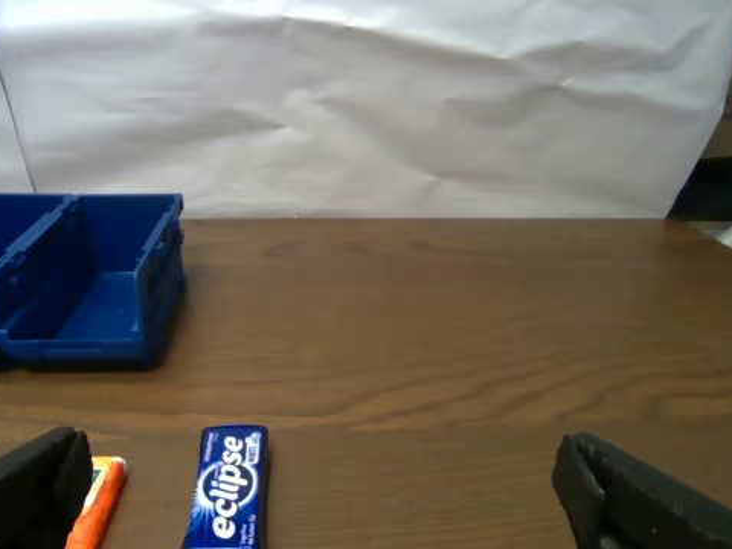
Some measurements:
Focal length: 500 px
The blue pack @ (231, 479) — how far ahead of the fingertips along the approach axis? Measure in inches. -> 4.2 in.
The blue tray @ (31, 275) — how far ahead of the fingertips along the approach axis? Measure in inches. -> 9.7 in.
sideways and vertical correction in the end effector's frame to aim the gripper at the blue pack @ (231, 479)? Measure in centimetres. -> Left: 5.3 cm, then down: 14.3 cm.
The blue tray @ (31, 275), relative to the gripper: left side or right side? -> Left.
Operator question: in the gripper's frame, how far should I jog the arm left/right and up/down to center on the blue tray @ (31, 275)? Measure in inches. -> Left: 8.8 in, then down: 3.8 in.
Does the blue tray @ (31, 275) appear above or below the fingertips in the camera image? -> Above.
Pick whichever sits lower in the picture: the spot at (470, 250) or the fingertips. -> The fingertips.
